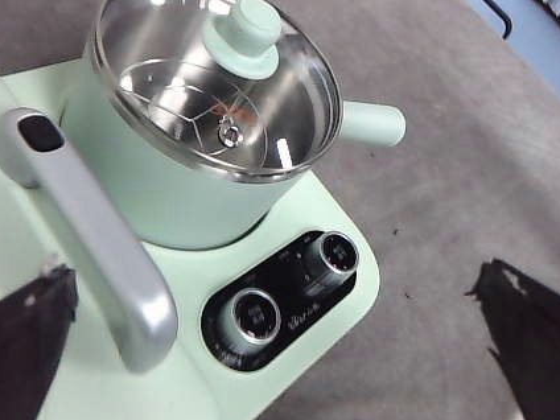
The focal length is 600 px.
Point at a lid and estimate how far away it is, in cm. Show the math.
Location: (209, 71)
Edges: (104, 3), (324, 149)
Size in pixels = √((324 - 104)² + (149 - 3)²) = 264 px
Real size ≈ 15.2 cm
Distance = focal length × real size / size in pixels = 600 × 15.2 / 264 = 34.5 cm
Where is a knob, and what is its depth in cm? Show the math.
Location: (250, 316)
Edges: (226, 345), (272, 298)
Size in pixels = √((272 - 226)² + (345 - 298)²) = 66 px
Real size ≈ 3.7 cm
Distance = focal length × real size / size in pixels = 600 × 3.7 / 66 = 33.6 cm
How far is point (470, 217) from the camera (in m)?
0.62
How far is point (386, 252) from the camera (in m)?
0.54
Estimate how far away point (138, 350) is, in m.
0.27
